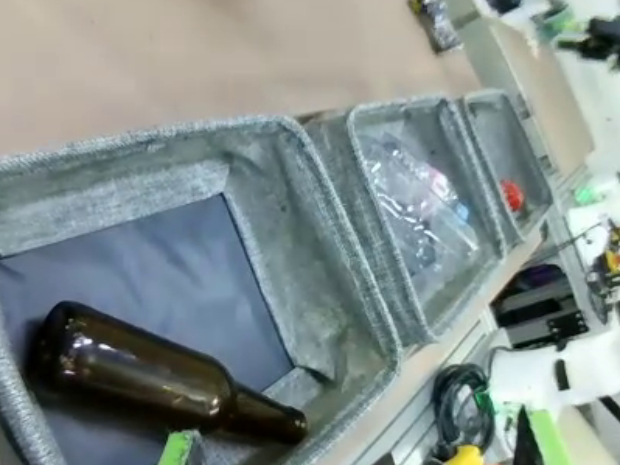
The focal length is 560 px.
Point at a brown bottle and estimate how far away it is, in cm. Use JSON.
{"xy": [89, 358], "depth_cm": 28.7}
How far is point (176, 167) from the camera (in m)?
0.418
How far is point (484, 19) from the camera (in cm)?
165.0
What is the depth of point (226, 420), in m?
0.347
